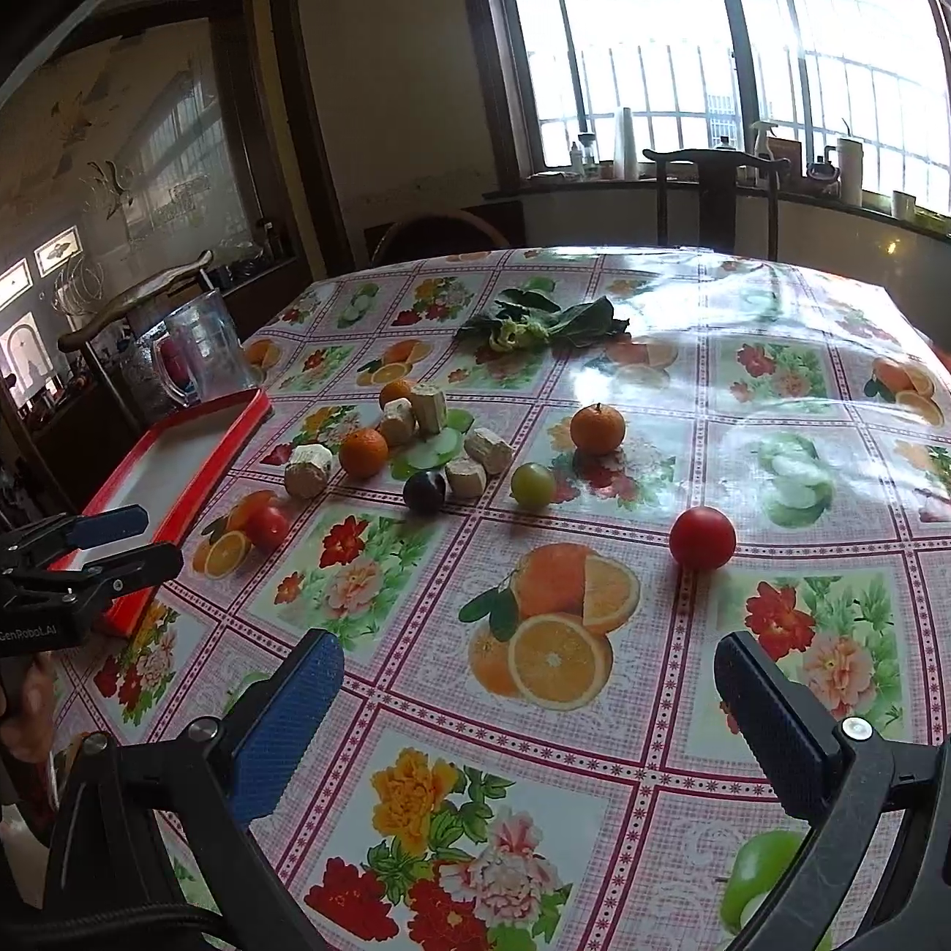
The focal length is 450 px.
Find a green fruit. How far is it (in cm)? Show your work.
Location: (533, 483)
Edge pixels: (533, 463), (533, 508)
Span in pixels = 508 - 463 = 45 px
Real span: about 2.6 cm
Depth = focal length * real span / span in pixels = 450 * 2.6 / 45 = 26.0 cm
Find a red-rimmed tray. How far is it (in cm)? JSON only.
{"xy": [195, 444], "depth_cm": 41.7}
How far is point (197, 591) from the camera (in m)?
0.25
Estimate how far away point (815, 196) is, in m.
1.01
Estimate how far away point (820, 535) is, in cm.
20.7
